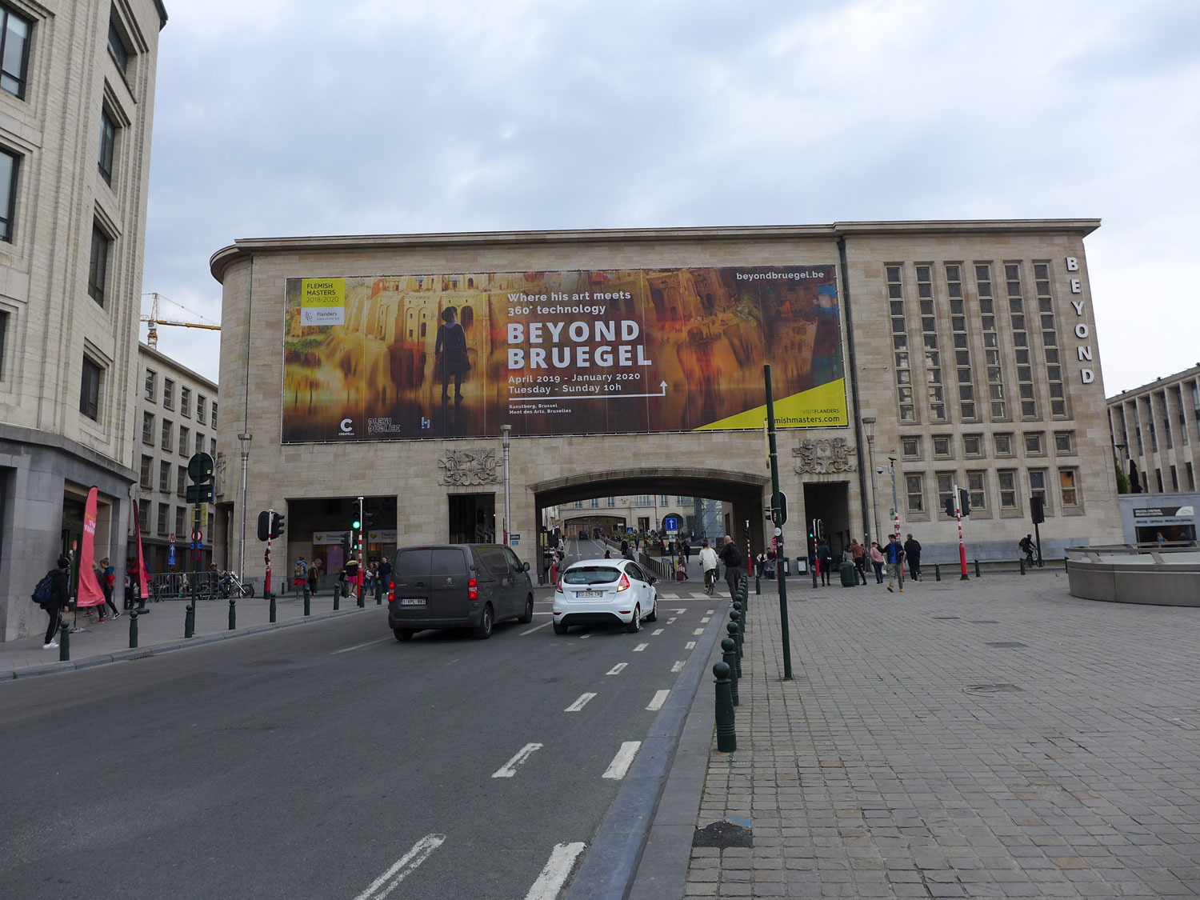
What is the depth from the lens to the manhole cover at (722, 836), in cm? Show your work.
Edge pixels: (693, 834), (752, 834)
Real span parallel to the image plane ≈ 33.6 cm
Span in the image = 752 - 693 = 59 px
Focal length ≈ 820 px
Depth = focal length · real span / span in the image = 820 · 33.6 / 59 = 467.0 cm
